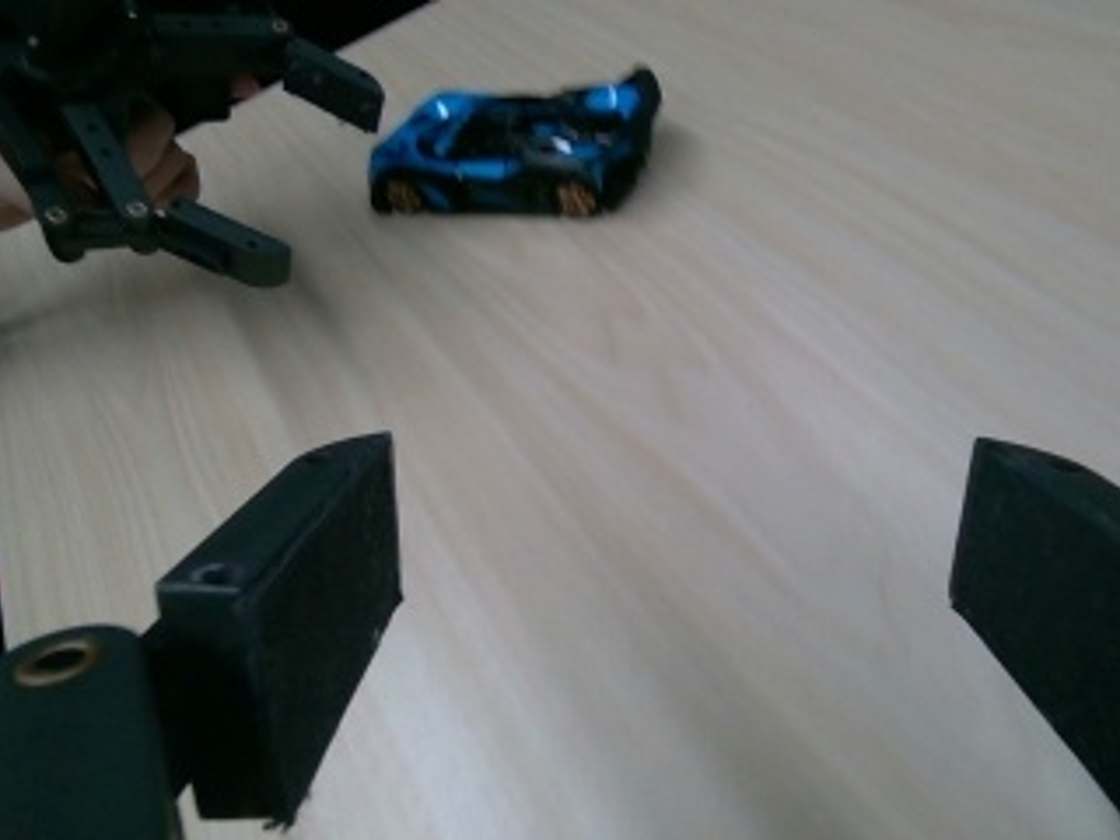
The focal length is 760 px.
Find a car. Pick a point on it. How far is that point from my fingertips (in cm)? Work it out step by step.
Where the fingertips would meet: at (660, 478), depth ≈ 11.2 cm
Car: at (484, 152), depth ≈ 33.6 cm
Ahead = object depth - fingertip depth = 33.6 - 11.2 = 22.4 cm
Right of the fingertips ≈ -6.0 cm
Down from the fingertips ≈ -12.8 cm
Total distance = sqrt(ahead^2 + right^2 + down^2) = sqrt(22.4^2 + (-6.0)^2 + (-12.8)^2) = 26.5 cm
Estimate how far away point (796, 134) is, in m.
0.339
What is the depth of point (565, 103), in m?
0.337
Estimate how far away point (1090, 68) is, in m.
0.322
